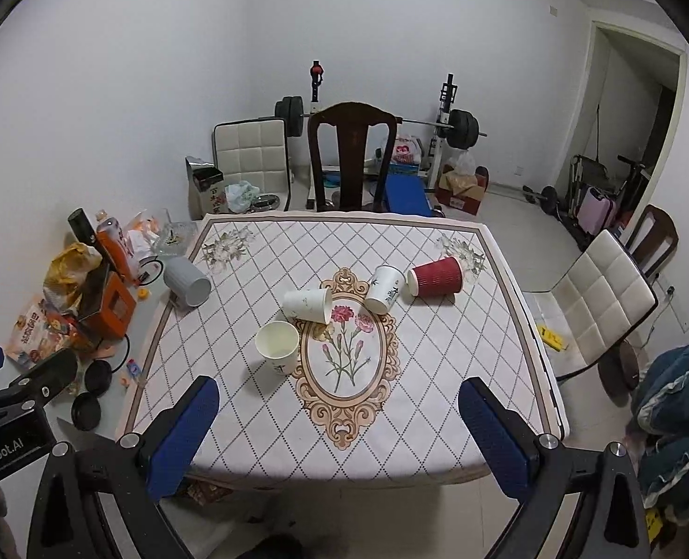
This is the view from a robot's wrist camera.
Question: At which pixel can you see a dark wooden chair, and how far away, in millimetres? (Use 'missing' if it's out of view.)
Answer: [351, 154], 1312 millimeters

Question: Point to a grey mug, then give the depth in millimetres. (Use 'missing' if it's out of view.)
Answer: [187, 283], 555 millimeters

Question: the depth at the red ribbed cup? (Use 'missing' if it's out of view.)
Answer: Roughly 605 millimeters.

